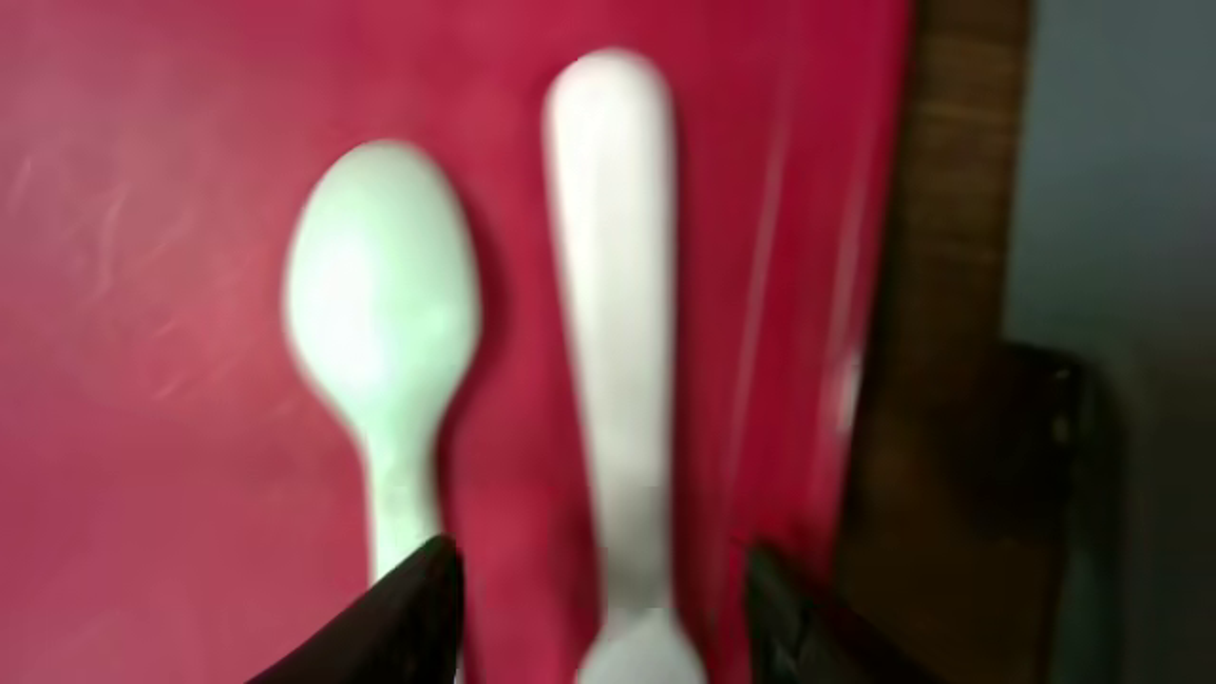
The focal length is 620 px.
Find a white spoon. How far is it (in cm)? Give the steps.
Pixel: (382, 312)
Endpoints: (302, 372), (474, 347)
Apparent size = sqrt((474 - 302)^2 + (372 - 347)^2) = 174 px
Actual size: about 3.2 cm
Distance = focal length * actual size / apparent size = 620 * 3.2 / 174 = 11.4 cm
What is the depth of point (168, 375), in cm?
11.9
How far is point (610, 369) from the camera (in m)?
0.114
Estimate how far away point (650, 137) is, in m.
0.113
